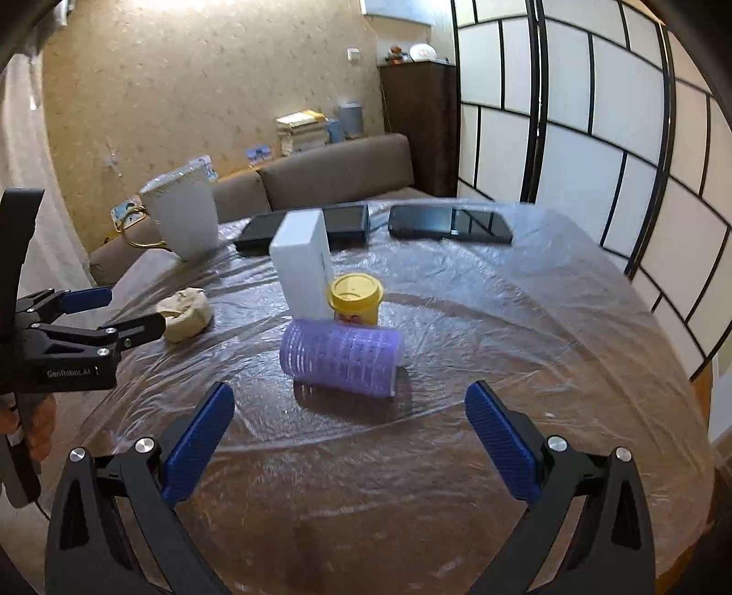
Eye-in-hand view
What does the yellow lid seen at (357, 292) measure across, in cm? 3.5
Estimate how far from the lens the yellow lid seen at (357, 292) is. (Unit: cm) 17.5
